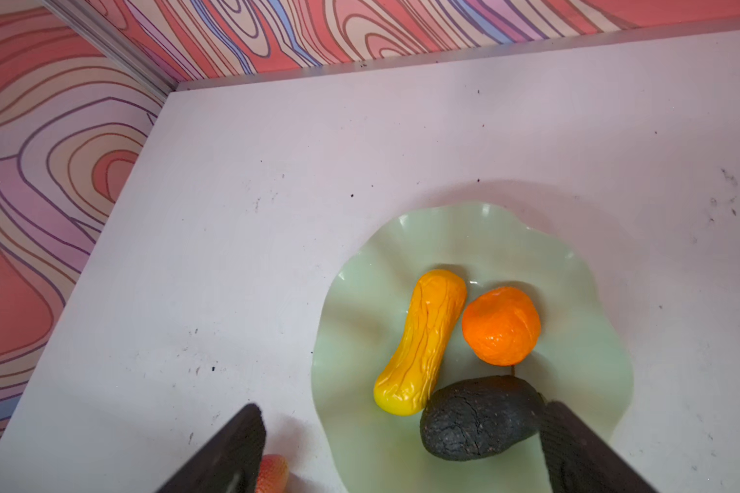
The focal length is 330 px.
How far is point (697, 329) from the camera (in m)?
0.25
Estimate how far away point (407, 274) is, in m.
0.32
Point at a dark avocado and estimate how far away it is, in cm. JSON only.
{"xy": [480, 424], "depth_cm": 23.5}
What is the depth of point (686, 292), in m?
0.26
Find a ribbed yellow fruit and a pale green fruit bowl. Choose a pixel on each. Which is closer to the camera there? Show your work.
Ribbed yellow fruit: pixel (422, 341), depth ≈ 27.3 cm
Pale green fruit bowl: pixel (349, 297), depth ≈ 30.2 cm
Depths: 27.3 < 30.2
Closer to the camera: ribbed yellow fruit
